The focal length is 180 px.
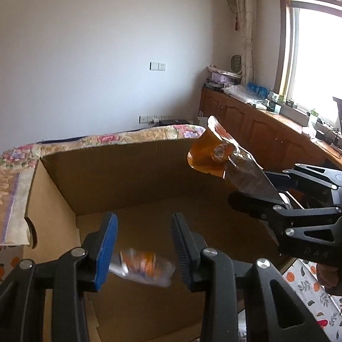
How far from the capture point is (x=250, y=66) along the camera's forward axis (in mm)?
1585

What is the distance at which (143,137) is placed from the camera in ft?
3.618

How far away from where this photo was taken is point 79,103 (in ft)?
4.917

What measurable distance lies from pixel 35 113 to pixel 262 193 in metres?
1.899

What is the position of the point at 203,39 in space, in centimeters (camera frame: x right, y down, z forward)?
(42.5, -147.6, 162.9)

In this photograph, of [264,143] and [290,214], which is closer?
[290,214]

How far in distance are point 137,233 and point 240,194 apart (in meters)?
0.183

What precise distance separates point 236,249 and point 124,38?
5.950 ft

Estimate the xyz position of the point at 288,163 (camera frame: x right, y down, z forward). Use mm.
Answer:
(937, -57, 1201)

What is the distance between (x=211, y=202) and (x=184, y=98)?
187.3 cm

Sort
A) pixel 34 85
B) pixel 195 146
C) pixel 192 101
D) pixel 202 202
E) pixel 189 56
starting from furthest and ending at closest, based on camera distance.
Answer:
pixel 192 101
pixel 189 56
pixel 34 85
pixel 202 202
pixel 195 146

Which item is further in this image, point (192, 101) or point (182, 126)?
point (192, 101)

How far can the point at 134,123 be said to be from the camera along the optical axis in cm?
190.6

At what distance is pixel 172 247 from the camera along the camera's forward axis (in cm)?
25.9

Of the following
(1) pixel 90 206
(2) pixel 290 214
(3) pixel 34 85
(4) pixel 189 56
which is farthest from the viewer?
(4) pixel 189 56

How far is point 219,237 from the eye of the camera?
0.935 feet

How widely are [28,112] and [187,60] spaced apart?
1747 millimetres

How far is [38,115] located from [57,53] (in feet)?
2.098

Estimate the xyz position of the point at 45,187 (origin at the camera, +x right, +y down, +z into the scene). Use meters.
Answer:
(-0.152, 0.021, 0.182)

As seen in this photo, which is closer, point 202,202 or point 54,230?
point 54,230

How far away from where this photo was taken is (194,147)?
0.152m

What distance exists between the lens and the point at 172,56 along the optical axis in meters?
1.632

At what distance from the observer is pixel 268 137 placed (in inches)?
52.95
